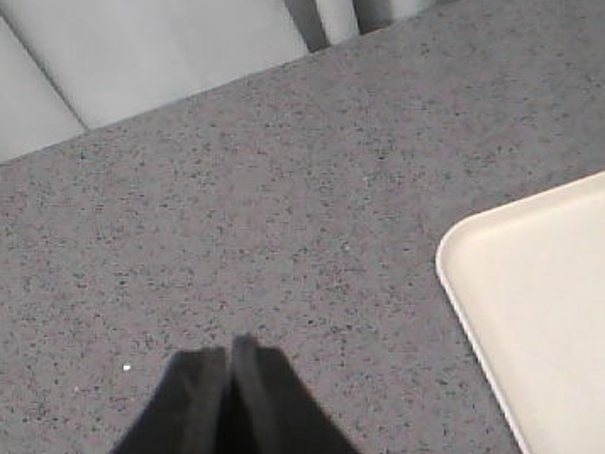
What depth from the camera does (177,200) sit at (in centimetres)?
60.0

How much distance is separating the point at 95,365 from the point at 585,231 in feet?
1.031

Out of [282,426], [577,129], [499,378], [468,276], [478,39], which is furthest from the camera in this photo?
[478,39]

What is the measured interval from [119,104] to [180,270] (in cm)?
17.4

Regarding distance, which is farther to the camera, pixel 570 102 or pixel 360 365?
pixel 570 102

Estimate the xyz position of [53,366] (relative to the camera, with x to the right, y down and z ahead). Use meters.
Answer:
(-0.164, 0.092, 0.537)

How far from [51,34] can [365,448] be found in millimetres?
369

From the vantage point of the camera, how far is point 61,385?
527 mm

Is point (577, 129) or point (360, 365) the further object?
point (577, 129)

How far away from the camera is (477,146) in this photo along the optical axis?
1.879 feet

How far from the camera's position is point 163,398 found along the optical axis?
101 millimetres

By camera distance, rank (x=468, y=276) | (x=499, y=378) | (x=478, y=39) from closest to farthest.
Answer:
(x=499, y=378) → (x=468, y=276) → (x=478, y=39)

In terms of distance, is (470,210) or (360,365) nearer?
(360,365)

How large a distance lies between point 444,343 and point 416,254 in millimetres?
64

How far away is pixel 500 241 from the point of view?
1.715 ft

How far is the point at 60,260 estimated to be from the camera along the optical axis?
0.589 m

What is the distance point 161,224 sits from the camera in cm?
59.1

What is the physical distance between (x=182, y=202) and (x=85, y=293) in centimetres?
9.5

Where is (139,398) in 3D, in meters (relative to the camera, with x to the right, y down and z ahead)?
(-0.101, 0.107, 0.511)

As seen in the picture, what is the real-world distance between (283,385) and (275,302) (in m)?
0.428

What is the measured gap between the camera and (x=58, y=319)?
559 millimetres

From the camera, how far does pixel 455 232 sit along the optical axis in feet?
1.713

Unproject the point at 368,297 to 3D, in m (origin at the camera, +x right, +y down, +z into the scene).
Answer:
(0.041, 0.044, 0.522)
